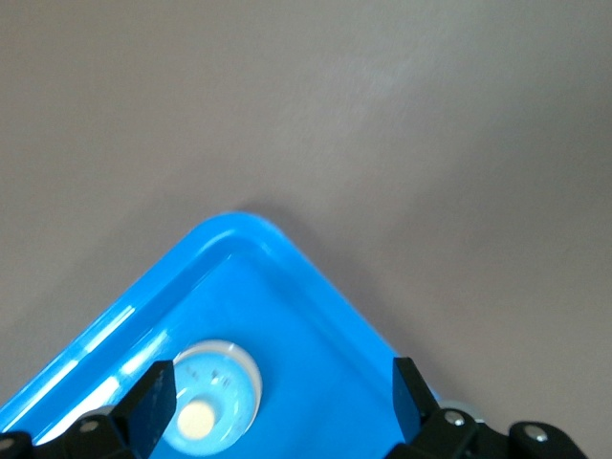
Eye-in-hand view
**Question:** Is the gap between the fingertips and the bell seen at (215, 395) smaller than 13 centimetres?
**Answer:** Yes

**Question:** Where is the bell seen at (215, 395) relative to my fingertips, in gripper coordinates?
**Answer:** Left: 4.1 centimetres, then down: 3.9 centimetres, then forward: 4.2 centimetres

